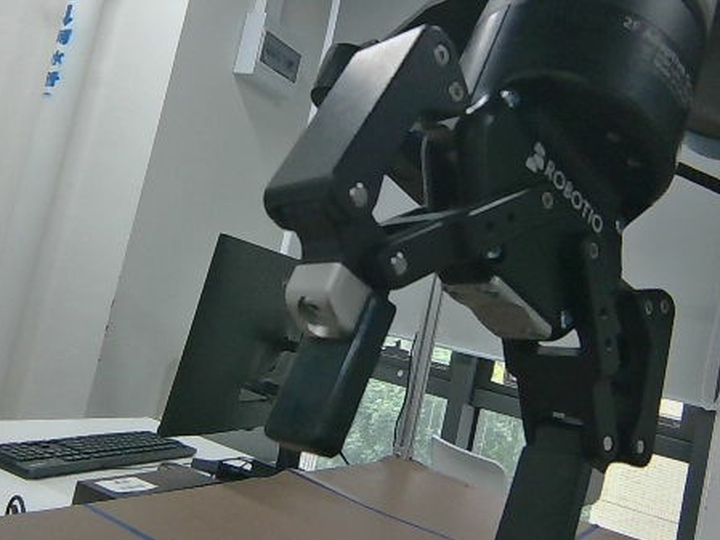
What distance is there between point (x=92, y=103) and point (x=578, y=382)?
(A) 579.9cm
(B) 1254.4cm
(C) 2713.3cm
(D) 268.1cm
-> D
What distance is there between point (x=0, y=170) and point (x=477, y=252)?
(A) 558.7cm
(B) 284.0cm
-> B
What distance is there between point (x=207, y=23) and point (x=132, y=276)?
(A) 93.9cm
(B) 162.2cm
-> A
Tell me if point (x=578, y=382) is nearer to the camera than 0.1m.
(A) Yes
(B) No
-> B
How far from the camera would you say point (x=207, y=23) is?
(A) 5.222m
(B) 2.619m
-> B
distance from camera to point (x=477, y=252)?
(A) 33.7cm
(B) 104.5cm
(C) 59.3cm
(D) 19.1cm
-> D
